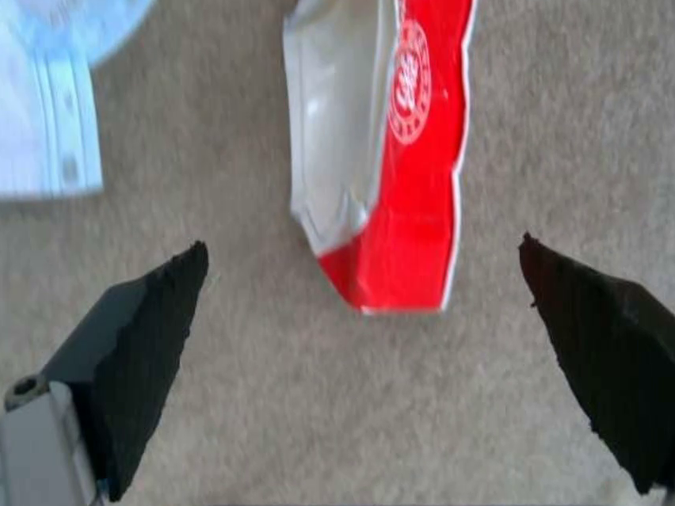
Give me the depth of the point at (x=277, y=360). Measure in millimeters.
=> 192 mm
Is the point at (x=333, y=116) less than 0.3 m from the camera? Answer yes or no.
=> yes
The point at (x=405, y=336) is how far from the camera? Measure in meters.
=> 0.220 m
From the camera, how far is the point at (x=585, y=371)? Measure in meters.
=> 0.095 m
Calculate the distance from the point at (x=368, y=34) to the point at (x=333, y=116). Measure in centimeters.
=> 2.8 cm
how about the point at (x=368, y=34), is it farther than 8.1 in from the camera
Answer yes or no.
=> no
